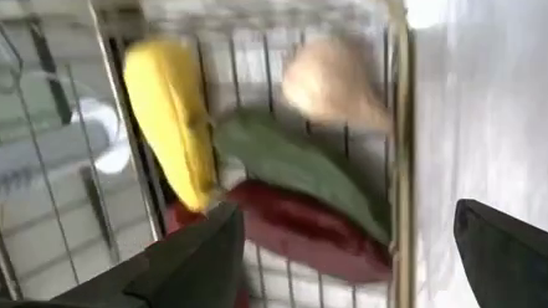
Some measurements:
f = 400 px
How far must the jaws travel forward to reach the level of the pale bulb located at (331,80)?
~11.6 centimeters
